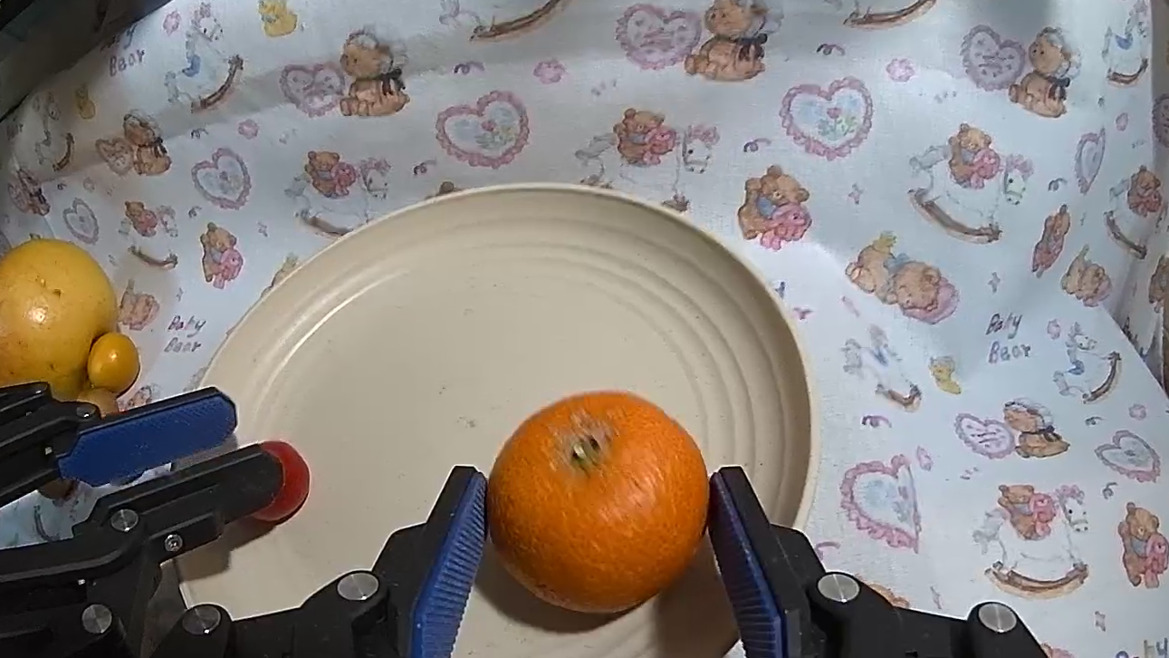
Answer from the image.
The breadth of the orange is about 4.6 cm.
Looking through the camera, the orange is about 10.3 cm away.
